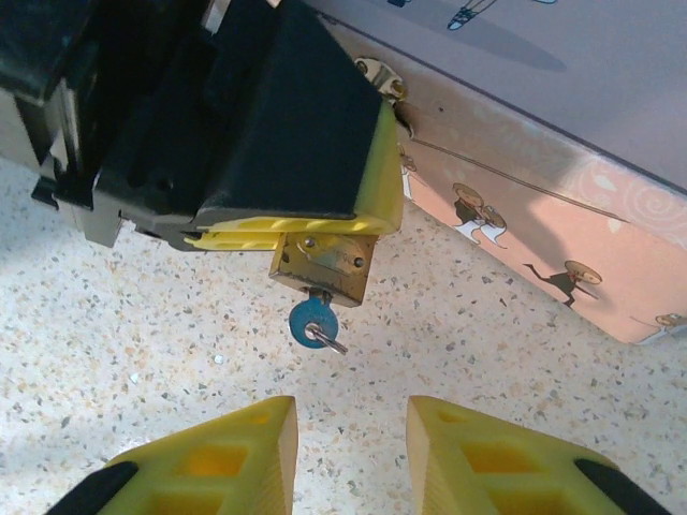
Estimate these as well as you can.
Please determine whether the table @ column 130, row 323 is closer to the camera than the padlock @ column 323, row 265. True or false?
false
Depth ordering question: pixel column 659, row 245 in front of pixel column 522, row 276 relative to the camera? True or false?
true
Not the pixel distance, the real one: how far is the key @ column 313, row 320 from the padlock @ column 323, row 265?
~0.7 inches
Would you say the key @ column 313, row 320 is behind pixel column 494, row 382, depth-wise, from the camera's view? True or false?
false
